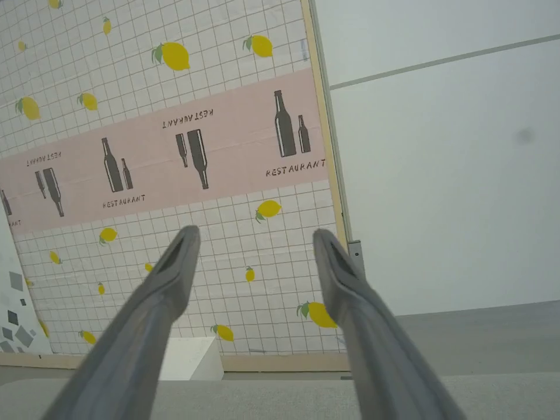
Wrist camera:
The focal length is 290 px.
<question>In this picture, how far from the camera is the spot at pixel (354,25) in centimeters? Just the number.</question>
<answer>93.1</answer>
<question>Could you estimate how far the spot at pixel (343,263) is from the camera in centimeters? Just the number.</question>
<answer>9.2</answer>
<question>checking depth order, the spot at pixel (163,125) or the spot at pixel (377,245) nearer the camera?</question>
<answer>spot at pixel (163,125)</answer>
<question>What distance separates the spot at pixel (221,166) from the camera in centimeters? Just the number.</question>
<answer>88.5</answer>
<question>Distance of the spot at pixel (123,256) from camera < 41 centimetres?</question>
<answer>No.</answer>
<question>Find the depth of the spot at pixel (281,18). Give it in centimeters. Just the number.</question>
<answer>79.4</answer>
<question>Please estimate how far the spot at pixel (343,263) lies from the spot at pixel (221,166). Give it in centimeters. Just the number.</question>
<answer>83.1</answer>
